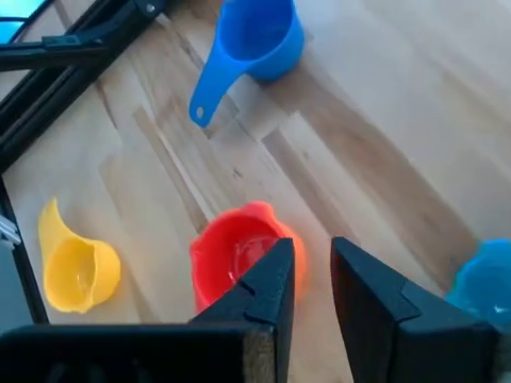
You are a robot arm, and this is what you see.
The lateral offset of the blue plastic cup seen at (508, 290) from the gripper fingertips is 136 millimeters to the right.
The picture puts the orange plastic cup seen at (238, 237) at a depth of 289 millimeters.
The approach-axis offset between the TCP and the blue plastic cup seen at (508, 290) is 91 millimeters.
The tool-frame vertical offset from the gripper line to the blue plastic cup seen at (508, 290) comes out to 82 millimeters down.
To center on the orange plastic cup seen at (238, 237), the arm must translate left.
